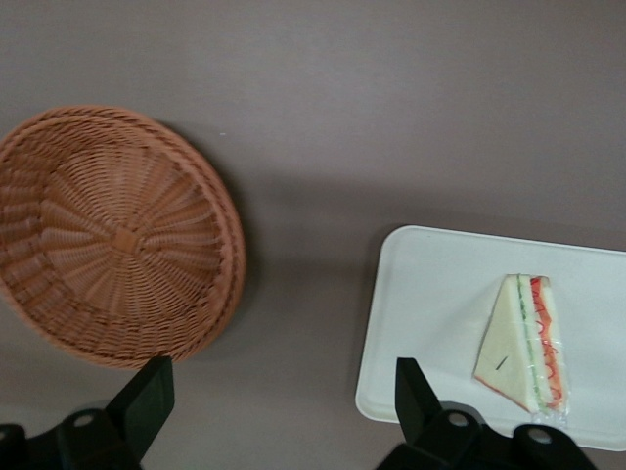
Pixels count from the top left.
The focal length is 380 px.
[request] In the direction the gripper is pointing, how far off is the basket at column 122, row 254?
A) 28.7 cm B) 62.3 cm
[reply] A)
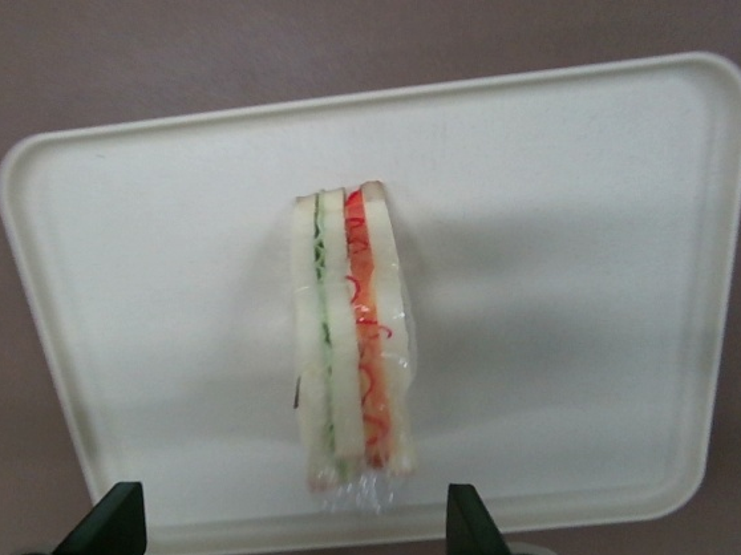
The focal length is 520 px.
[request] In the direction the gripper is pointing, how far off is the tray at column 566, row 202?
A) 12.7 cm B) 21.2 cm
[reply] A)
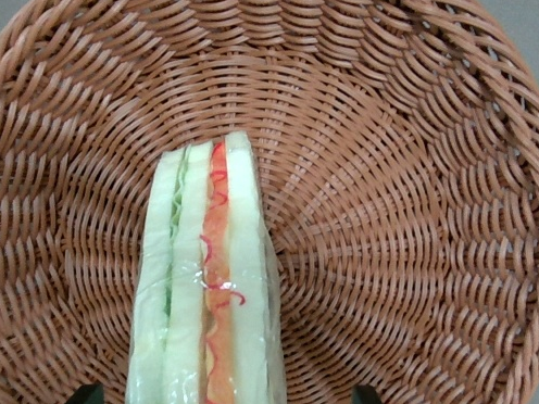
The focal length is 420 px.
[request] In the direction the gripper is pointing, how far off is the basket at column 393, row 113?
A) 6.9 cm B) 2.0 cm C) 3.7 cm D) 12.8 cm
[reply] A)
